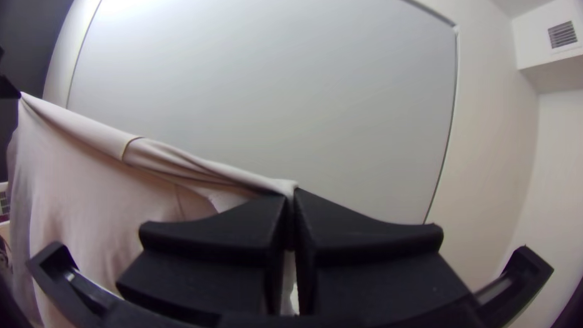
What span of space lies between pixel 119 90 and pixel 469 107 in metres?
1.45

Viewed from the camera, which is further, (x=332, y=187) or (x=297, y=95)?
(x=332, y=187)

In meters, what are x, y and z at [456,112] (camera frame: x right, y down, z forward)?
(0.685, -0.188, 0.677)

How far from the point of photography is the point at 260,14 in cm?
57.0

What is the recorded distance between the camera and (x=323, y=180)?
0.71m

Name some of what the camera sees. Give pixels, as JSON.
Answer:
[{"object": "shirt", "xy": [112, 194]}]

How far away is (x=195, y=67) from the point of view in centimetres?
59.4

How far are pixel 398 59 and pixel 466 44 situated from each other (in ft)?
1.48

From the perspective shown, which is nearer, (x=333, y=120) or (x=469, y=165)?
(x=333, y=120)

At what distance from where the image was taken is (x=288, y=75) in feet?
2.05

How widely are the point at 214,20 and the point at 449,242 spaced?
1404mm

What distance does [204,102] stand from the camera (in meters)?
0.62

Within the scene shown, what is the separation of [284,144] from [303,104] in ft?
0.46

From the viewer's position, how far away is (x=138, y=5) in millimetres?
508

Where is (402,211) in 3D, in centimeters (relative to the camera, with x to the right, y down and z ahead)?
(44.2, 20.2, 76.7)

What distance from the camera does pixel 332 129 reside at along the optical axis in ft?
2.21

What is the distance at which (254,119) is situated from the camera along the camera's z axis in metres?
0.65

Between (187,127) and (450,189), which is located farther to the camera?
(450,189)
